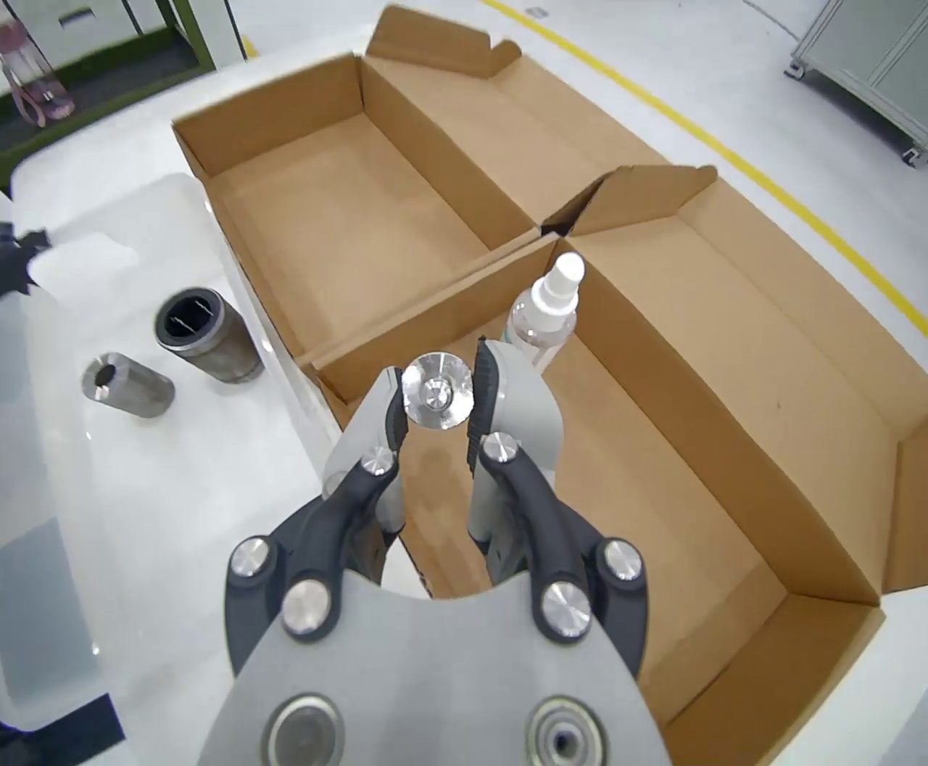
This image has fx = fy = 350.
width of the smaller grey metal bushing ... 38 mm
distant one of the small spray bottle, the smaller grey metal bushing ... The smaller grey metal bushing
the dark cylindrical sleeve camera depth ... 230 mm
